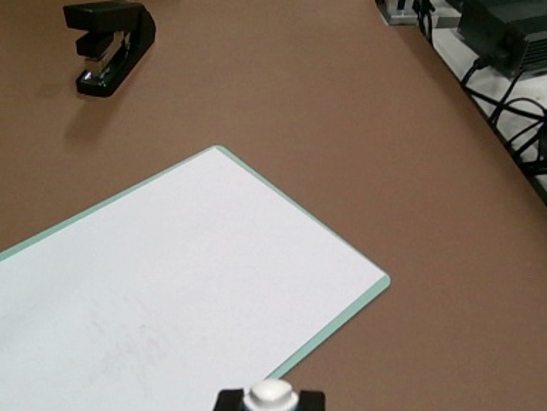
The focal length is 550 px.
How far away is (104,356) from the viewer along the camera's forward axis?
0.374 m

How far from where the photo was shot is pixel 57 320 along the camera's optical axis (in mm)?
394

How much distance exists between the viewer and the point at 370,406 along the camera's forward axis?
355 mm

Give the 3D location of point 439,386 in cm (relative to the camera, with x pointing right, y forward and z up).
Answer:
(11.4, 36.7, -12.4)

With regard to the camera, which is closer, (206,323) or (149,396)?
(149,396)

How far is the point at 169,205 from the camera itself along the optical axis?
0.481 m

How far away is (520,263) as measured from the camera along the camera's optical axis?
0.448 m

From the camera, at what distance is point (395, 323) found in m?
0.402

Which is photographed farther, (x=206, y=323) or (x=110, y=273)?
(x=110, y=273)

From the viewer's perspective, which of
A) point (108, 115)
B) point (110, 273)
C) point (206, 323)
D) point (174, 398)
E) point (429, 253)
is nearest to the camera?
point (174, 398)

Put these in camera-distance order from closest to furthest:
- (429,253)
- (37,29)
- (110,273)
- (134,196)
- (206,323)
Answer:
(206,323)
(110,273)
(429,253)
(134,196)
(37,29)

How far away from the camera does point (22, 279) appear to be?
41.9 cm

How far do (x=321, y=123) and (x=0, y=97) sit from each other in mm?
332

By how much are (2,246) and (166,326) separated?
0.156 metres

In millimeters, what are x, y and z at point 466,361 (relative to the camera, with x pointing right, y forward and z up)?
(138, 381, -112)

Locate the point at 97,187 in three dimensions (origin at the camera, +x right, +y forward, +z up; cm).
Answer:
(-15.5, 49.6, 1.6)

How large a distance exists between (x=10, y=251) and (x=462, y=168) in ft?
1.341

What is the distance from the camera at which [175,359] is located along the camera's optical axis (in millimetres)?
375

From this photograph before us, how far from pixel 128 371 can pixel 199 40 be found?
44.7cm

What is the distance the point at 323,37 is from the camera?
709mm

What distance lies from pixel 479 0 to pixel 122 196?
1.695ft

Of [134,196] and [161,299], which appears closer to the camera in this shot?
[161,299]

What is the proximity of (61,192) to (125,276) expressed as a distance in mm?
117
